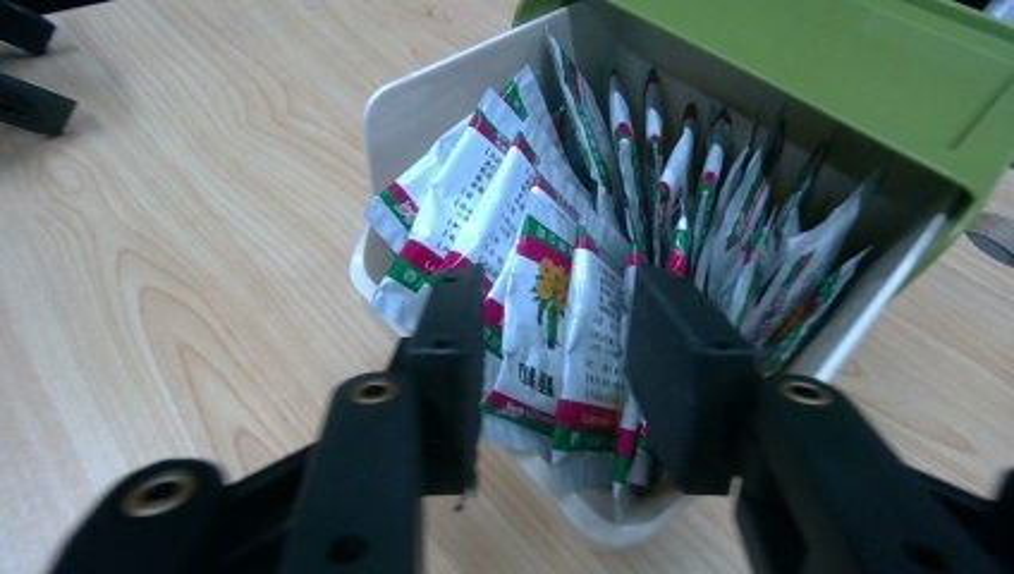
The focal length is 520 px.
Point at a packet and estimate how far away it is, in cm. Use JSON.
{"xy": [520, 402], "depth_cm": 14.7}
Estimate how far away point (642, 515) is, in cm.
13.7
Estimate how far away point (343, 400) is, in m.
0.069
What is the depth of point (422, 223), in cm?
15.9
